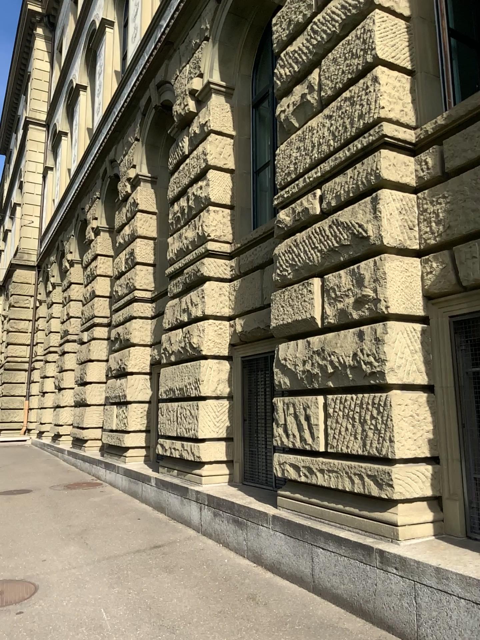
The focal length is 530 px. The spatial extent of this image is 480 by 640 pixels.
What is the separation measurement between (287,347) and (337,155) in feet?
5.73

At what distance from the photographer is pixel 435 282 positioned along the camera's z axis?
3943 millimetres

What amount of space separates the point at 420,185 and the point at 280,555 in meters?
3.18

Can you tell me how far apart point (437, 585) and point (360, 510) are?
89cm

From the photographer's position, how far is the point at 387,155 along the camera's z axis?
4.18 metres

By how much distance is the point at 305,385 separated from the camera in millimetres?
4598

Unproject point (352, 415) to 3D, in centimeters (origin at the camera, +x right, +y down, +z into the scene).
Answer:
(87, 78, 407)

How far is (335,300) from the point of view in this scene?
4367 mm

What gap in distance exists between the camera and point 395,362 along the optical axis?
12.4 feet

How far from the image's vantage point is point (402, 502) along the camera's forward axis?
11.9ft

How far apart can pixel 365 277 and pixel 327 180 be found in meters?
1.06

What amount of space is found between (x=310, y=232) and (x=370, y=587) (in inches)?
111

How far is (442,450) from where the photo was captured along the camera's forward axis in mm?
3822

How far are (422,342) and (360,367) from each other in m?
0.50

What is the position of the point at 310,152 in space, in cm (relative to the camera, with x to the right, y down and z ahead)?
(65, -148, 490)

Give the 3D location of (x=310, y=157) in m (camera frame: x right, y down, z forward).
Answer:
(0.65, -1.43, 4.89)

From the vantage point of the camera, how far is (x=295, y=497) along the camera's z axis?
4617 mm

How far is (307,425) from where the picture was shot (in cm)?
456
